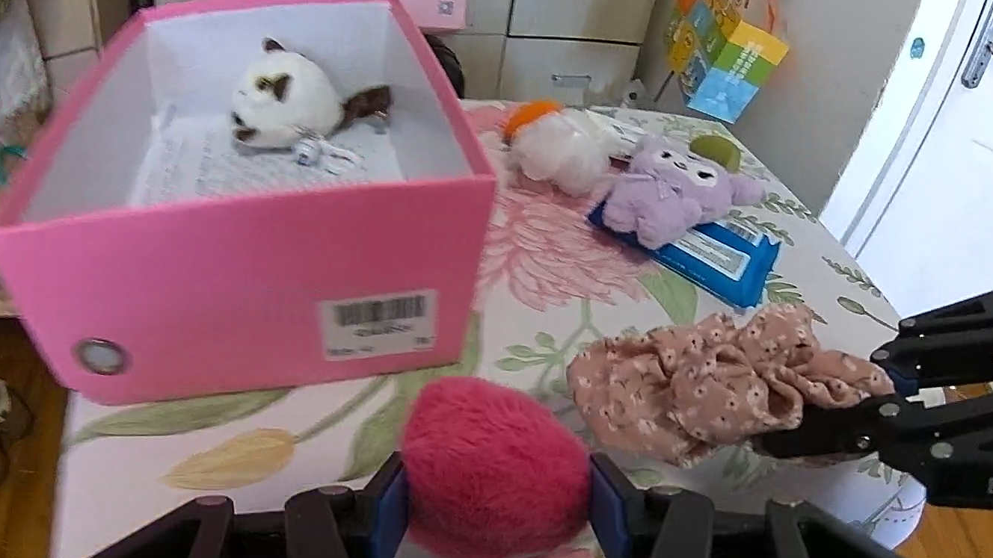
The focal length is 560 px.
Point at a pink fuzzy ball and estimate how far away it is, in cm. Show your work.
Pixel: (498, 475)
Opposite edges: (406, 470), (588, 470)
Size in the image = 588 - 406 = 182 px
Physical size ≈ 4.8 cm
Depth = focal length × physical size / size in the image = 560 × 4.8 / 182 = 14.8 cm
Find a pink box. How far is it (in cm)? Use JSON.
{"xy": [161, 279], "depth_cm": 18.4}
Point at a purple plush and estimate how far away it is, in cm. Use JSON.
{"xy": [668, 192], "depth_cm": 33.6}
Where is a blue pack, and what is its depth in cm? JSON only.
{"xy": [727, 256], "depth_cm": 35.2}
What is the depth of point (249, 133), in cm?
35.0
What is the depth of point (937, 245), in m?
0.858
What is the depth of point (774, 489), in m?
0.255
